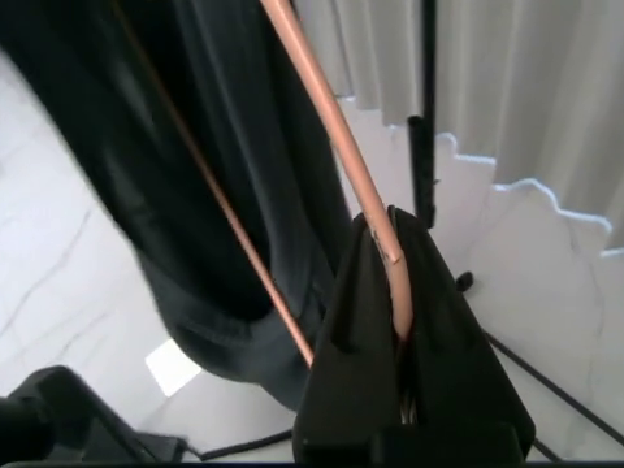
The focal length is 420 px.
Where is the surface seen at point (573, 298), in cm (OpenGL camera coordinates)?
(75.0, -18.4, -113.7)

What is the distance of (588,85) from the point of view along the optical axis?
985 mm

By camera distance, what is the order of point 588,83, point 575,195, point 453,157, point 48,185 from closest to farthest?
point 588,83 → point 575,195 → point 453,157 → point 48,185

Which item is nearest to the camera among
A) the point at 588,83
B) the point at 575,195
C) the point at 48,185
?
the point at 588,83

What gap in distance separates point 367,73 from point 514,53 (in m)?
0.674

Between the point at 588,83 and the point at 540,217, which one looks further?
the point at 540,217

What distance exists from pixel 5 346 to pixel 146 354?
0.600m

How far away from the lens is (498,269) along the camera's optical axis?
4.097ft

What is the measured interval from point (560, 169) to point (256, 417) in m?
1.165

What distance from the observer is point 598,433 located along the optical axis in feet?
3.093

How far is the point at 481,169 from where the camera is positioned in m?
1.460

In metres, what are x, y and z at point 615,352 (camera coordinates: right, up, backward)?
(0.800, -0.315, -1.033)

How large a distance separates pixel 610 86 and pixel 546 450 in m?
0.882

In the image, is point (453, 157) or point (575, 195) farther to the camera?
point (453, 157)

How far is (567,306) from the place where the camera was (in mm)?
1131

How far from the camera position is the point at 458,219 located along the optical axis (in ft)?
4.540

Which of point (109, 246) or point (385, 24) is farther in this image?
point (109, 246)

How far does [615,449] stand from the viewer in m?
0.916

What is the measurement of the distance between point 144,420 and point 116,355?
264 millimetres

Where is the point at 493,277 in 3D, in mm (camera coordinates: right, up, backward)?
(552, -132, -1239)

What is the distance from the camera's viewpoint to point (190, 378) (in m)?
1.301

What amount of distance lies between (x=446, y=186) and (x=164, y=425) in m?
1.179

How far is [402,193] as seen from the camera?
1496 millimetres
